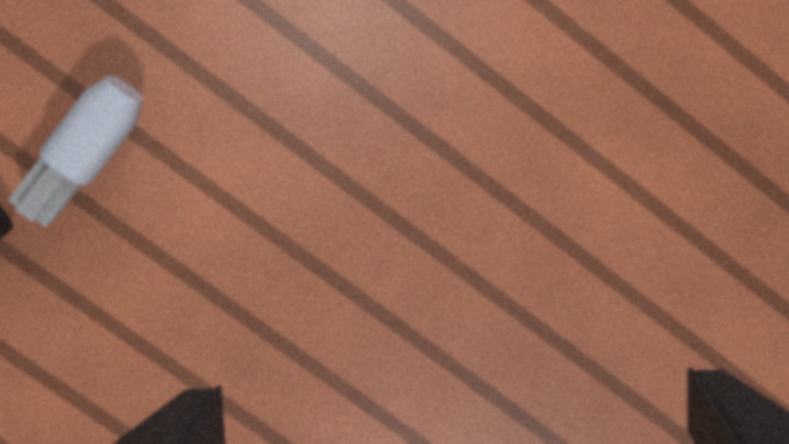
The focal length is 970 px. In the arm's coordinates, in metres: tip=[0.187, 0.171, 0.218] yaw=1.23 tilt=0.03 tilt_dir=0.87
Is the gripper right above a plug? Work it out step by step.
Plug: pixel (79, 149)
Going straight down, the gripper lands at: (434, 183)
Gap right in the image ≈ -0.089 m
Gap up in the image ≈ 0.015 m
Image right, in the arm's axes = (cos(yaw), sin(yaw)) = (cos(1.23), sin(1.23)) = (0.334, 0.942)
Image up, in the arm's axes = (-sin(yaw), cos(yaw)) = (-0.942, 0.334)
Move = gap right * image right + gap up * image up = -0.089 * (0.334, 0.942) + 0.015 * (-0.942, 0.334) = (-0.044, -0.079) m
New position = tip + move = (0.187, 0.171) + (-0.044, -0.079) = (0.143, 0.092) m
Distance to move = sqrt((-0.044)^2 + (-0.079)^2) = 0.090 m
Lined up (within 0.02 m)? 0.090 >= 0.02, so no
